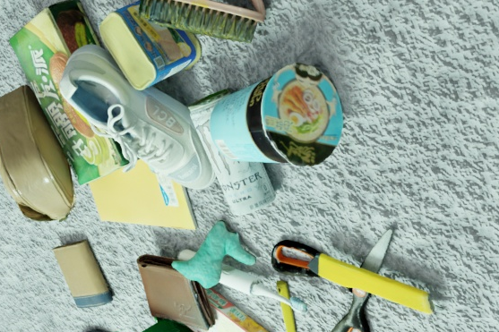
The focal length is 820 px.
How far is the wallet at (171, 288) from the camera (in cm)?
117.6
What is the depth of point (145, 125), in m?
0.969
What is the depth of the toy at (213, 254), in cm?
109.0
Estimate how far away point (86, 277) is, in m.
1.373
